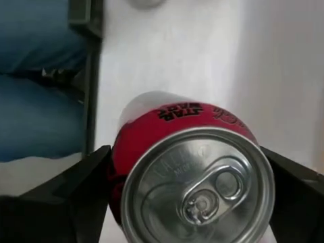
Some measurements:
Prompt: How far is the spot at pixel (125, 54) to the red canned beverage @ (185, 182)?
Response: 26.3 centimetres

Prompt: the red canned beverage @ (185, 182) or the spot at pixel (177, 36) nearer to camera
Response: The red canned beverage @ (185, 182)

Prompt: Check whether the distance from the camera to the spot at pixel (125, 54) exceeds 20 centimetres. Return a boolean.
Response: True

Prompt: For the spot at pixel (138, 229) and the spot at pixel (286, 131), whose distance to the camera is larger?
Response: The spot at pixel (286, 131)

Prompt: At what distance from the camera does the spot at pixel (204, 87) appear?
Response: 30.2 centimetres

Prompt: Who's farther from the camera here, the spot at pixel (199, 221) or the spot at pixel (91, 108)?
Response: The spot at pixel (91, 108)

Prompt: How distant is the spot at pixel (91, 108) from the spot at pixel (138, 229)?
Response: 25.9 centimetres

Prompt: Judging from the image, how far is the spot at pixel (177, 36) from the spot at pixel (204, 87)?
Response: 7.8 centimetres

